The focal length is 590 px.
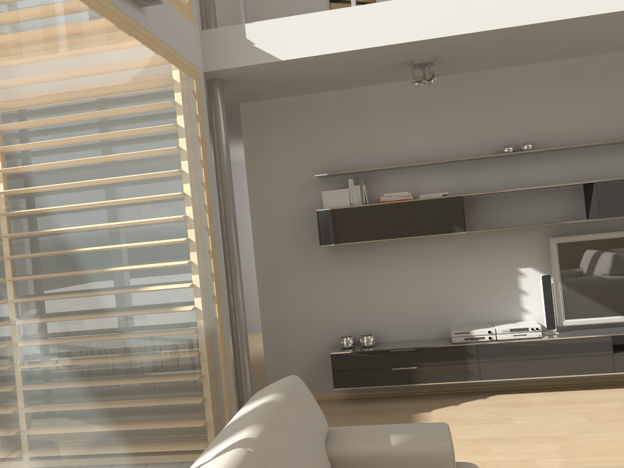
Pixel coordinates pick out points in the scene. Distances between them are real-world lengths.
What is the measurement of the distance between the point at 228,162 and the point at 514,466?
2804 millimetres

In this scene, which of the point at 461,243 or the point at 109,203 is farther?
the point at 461,243

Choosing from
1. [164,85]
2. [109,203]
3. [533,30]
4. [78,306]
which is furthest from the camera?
[533,30]

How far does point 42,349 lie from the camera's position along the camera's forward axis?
2.12m

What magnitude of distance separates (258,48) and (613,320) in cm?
351

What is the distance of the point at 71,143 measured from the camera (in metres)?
2.43

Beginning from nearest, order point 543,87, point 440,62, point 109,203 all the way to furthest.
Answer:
1. point 109,203
2. point 440,62
3. point 543,87

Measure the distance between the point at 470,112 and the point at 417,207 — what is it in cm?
98

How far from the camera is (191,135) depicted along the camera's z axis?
3.85m

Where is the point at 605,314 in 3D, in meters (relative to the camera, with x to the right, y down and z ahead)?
(2.38, 0.65, 4.79)

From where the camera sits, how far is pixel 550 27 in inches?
157

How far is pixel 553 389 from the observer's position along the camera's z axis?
4851mm

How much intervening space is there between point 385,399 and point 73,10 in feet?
12.5

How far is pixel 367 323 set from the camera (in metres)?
5.18

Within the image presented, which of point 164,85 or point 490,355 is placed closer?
point 164,85

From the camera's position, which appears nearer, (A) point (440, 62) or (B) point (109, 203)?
(B) point (109, 203)

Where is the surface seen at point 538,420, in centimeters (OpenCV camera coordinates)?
(160, 131, 417)

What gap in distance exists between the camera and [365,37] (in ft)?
13.3

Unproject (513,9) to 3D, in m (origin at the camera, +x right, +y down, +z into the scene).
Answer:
(1.33, -1.49, 3.89)

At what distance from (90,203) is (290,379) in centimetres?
115

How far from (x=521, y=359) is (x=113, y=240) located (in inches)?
134

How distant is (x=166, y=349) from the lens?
10.4 ft

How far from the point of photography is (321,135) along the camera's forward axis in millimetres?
5212
